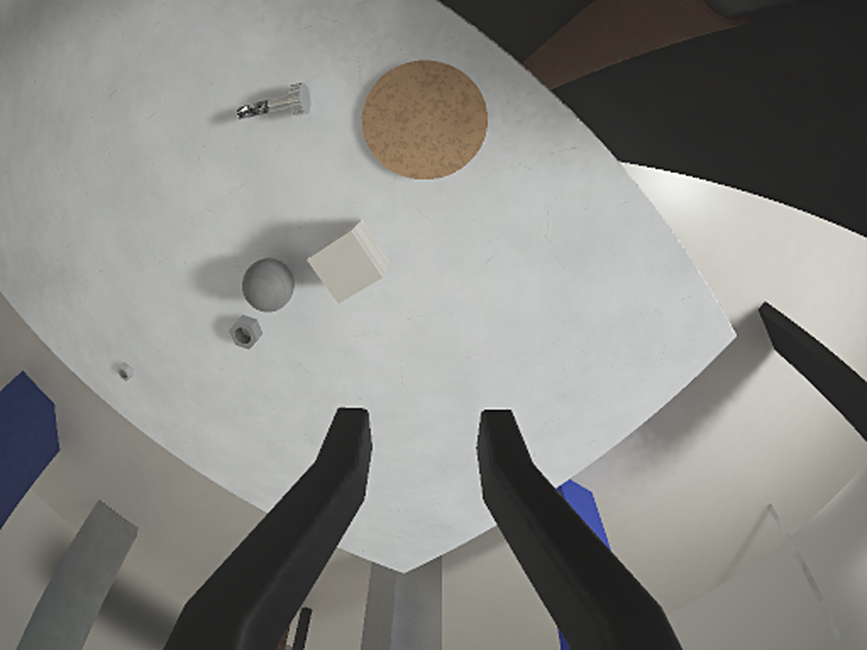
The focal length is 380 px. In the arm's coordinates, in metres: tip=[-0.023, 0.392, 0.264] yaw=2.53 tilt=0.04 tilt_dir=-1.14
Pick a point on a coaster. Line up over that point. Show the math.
Coaster: pixel (424, 119)
Where the gripper would land: (435, 241)
Error right in the picture ~ -0.010 m
Error up in the picture ~ 0.091 m
Picture right, in the arm's axes = (cos(yaw), sin(yaw)) = (cos(2.53), sin(2.53)) = (-0.819, 0.574)
Picture up, in the arm's axes = (-sin(yaw), cos(yaw)) = (-0.574, -0.819)
Move = error right * picture right + error up * picture up = -0.010 * (-0.819, 0.574) + 0.091 * (-0.574, -0.819) = (-0.044, -0.080) m
Goal = tip + move = (-0.023, 0.392) + (-0.044, -0.080) = (-0.067, 0.312) m
Length of the move = sqrt((-0.044)**2 + (-0.080)**2) = 0.091 m
Lined up to begin with (within 0.02 m)? 0.091 >= 0.02, so no
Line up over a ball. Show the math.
Ball: pixel (268, 285)
Where the gripper would land: (435, 241)
Error right in the picture ~ -0.121 m
Error up in the picture ~ -0.023 m
Picture right, in the arm's axes = (cos(yaw), sin(yaw)) = (cos(2.53), sin(2.53)) = (-0.819, 0.574)
Picture up, in the arm's axes = (-sin(yaw), cos(yaw)) = (-0.574, -0.819)
Move = error right * picture right + error up * picture up = -0.121 * (-0.819, 0.574) + (-0.023) * (-0.574, -0.819) = (0.112, -0.051) m
Goal = tip + move = (-0.023, 0.392) + (0.112, -0.051) = (0.089, 0.341) m
Length of the move = sqrt(0.112**2 + (-0.051)**2) = 0.123 m
Lined up to begin with (within 0.02 m)? 0.123 >= 0.02, so no
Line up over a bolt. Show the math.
Bolt: pixel (293, 100)
Where the gripper would land: (435, 241)
Error right in the picture ~ -0.097 m
Error up in the picture ~ 0.108 m
Picture right, in the arm's axes = (cos(yaw), sin(yaw)) = (cos(2.53), sin(2.53)) = (-0.819, 0.574)
Picture up, in the arm's axes = (-sin(yaw), cos(yaw)) = (-0.574, -0.819)
Move = error right * picture right + error up * picture up = -0.097 * (-0.819, 0.574) + 0.108 * (-0.574, -0.819) = (0.017, -0.144) m
Goal = tip + move = (-0.023, 0.392) + (0.017, -0.144) = (-0.006, 0.248) m
Length of the move = sqrt(0.017**2 + (-0.144)**2) = 0.145 m
Lined up to begin with (within 0.02 m)? 0.145 >= 0.02, so no
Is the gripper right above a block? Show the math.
Block: pixel (349, 261)
Where the gripper would land: (435, 241)
Error right in the picture ~ -0.058 m
Error up in the picture ~ -0.005 m
Picture right, in the arm's axes = (cos(yaw), sin(yaw)) = (cos(2.53), sin(2.53)) = (-0.819, 0.574)
Picture up, in the arm's axes = (-sin(yaw), cos(yaw)) = (-0.574, -0.819)
Move = error right * picture right + error up * picture up = -0.058 * (-0.819, 0.574) + (-0.005) * (-0.574, -0.819) = (0.050, -0.029) m
Goal = tip + move = (-0.023, 0.392) + (0.050, -0.029) = (0.027, 0.363) m
Length of the move = sqrt(0.050**2 + (-0.029)**2) = 0.058 m
Lined up (within 0.02 m)? 0.058 >= 0.02, so no
